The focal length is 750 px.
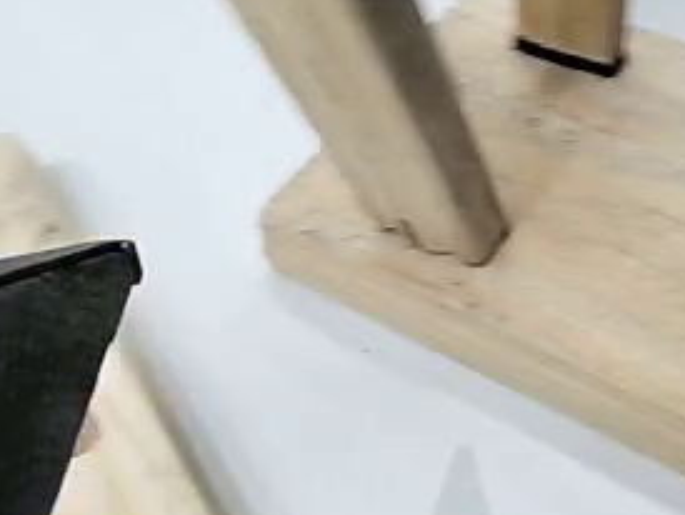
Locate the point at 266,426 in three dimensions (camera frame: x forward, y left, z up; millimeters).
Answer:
(226, 20, -48)

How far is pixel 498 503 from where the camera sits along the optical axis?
198mm

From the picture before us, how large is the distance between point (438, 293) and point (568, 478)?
0.062m

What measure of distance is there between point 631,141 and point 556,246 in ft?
0.164

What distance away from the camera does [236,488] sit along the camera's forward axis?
0.217 meters

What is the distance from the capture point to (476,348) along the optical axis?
0.215m

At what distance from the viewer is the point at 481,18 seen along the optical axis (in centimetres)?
28.1

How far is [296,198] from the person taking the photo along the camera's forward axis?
0.245 metres

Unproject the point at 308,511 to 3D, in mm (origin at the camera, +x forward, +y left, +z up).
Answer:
(208, 8, -67)

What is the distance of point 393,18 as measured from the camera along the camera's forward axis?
6.18 inches

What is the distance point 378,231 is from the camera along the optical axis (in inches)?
9.03

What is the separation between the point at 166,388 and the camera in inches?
9.51

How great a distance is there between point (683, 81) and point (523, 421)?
0.426 feet

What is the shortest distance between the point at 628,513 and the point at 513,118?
130 millimetres

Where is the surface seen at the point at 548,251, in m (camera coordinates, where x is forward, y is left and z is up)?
(0.212, -0.059, 0.002)

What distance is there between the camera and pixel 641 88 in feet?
0.801
